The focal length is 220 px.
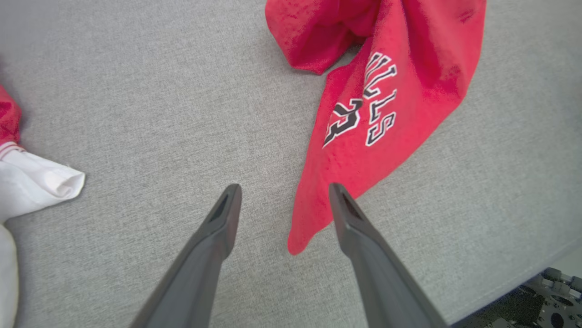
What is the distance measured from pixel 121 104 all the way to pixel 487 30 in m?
0.351

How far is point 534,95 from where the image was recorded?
0.642 feet

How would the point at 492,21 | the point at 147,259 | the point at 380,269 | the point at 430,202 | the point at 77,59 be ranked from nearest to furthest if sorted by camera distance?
the point at 380,269 < the point at 147,259 < the point at 430,202 < the point at 77,59 < the point at 492,21

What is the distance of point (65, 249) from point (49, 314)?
0.136ft

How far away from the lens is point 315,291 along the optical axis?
14.3 centimetres

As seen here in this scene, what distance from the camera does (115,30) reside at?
20.3cm

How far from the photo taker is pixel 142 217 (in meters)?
0.150

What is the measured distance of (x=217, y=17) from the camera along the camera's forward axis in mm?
207

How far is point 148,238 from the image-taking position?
0.481 ft

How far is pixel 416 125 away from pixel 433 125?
1.6 centimetres

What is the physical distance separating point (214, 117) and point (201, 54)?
6.4 cm

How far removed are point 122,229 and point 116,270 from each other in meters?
0.026

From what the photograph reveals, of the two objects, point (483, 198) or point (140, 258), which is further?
point (483, 198)

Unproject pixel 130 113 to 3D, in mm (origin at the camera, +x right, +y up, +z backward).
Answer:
(-125, 37, -172)

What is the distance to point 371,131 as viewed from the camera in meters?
0.114

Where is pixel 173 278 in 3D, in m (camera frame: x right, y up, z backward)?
(-0.032, -0.032, -0.061)

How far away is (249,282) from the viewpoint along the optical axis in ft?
0.464

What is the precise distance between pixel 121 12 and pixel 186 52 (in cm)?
9.8

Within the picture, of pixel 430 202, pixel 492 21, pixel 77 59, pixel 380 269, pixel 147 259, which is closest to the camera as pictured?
pixel 380 269

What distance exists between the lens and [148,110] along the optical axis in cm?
17.3

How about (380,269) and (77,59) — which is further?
(77,59)

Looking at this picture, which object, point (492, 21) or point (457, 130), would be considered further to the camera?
point (492, 21)

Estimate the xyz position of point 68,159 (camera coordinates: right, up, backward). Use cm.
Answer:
(-16.5, 0.1, -16.0)
